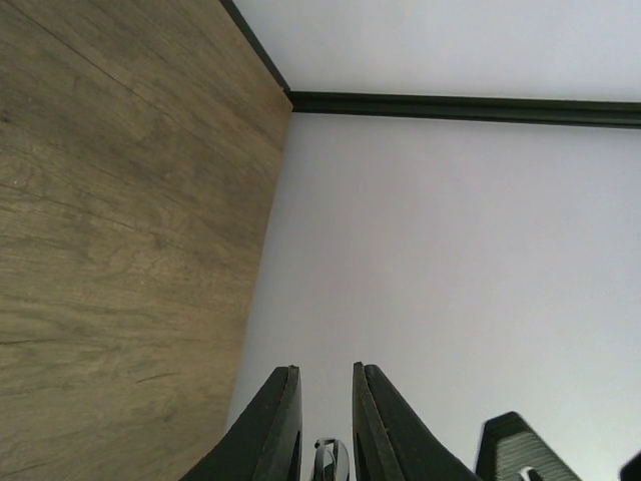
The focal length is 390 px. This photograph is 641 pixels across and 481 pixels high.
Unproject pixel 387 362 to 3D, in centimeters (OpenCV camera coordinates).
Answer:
(10.1, 19.2, 63.7)

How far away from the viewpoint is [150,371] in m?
0.45

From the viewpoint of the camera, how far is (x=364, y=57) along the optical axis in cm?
60.0

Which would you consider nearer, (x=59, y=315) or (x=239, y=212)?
(x=59, y=315)

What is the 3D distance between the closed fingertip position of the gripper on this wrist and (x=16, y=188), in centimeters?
30.0

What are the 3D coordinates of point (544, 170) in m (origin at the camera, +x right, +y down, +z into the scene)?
(0.351, -0.117, 0.622)

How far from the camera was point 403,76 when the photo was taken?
24.80 inches

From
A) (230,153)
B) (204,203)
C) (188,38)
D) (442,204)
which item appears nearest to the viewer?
(188,38)

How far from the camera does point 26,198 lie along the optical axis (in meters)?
0.29

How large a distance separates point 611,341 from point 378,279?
34.8 centimetres

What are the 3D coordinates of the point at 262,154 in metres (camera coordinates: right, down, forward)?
(-0.099, -0.142, 0.628)

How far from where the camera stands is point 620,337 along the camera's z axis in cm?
55.3

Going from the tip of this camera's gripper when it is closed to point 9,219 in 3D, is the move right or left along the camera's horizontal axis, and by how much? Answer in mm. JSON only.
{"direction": "left", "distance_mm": 227}

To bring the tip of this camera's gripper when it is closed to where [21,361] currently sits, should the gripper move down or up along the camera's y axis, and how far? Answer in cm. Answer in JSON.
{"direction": "down", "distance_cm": 5.7}

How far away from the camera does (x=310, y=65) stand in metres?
0.65

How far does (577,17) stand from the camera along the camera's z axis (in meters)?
0.45

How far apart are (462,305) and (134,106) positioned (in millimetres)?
523

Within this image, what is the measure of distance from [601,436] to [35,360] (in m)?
0.68

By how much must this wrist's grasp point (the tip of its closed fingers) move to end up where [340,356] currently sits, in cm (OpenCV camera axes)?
(2.5, 15.3, 56.3)

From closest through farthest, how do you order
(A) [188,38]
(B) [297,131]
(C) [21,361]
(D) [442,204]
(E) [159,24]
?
(C) [21,361], (E) [159,24], (A) [188,38], (D) [442,204], (B) [297,131]

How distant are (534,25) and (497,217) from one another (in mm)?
275

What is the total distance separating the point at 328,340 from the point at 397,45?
0.47 metres

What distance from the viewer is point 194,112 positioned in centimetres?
45.5

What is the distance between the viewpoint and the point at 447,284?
63.3 centimetres

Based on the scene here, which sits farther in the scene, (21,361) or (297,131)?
(297,131)

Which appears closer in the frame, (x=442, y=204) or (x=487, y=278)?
(x=487, y=278)

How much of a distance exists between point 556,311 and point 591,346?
65 millimetres
